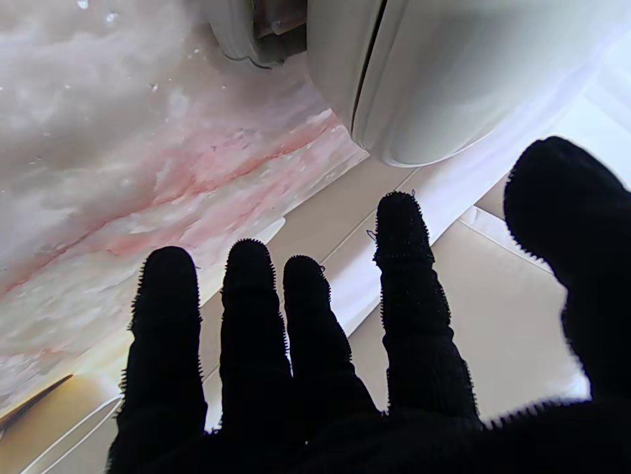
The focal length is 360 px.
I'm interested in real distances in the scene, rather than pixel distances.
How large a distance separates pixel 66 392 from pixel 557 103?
2.558ft

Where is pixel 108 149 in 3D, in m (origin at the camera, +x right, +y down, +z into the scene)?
(-0.106, -0.045, 0.187)

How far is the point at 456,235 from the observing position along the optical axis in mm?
485

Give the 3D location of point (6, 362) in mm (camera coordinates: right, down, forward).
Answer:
(-250, 102, 297)

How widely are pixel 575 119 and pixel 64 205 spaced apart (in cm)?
71.5

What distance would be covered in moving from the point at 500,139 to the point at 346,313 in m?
0.36

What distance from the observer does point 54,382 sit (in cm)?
39.4

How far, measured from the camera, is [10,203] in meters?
0.17

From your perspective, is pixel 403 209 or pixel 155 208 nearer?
pixel 403 209

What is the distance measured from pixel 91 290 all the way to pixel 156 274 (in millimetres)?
228

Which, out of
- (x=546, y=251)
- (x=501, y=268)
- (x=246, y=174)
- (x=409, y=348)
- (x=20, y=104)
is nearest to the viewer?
(x=546, y=251)

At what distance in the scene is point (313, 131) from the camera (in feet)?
1.05

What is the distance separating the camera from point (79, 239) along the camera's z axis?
23.2 cm

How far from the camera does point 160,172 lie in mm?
229

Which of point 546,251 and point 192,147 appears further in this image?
point 192,147

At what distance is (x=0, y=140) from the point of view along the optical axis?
0.15m

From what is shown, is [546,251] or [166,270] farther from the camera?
[166,270]

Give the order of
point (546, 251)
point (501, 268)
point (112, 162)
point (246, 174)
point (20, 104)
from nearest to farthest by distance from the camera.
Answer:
1. point (546, 251)
2. point (20, 104)
3. point (112, 162)
4. point (246, 174)
5. point (501, 268)

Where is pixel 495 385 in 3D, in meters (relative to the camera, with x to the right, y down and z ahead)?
(0.211, 0.174, 0.412)

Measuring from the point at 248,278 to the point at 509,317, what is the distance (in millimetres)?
427

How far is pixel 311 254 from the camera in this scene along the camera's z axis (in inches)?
17.24

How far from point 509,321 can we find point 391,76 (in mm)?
402

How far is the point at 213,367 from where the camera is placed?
368mm
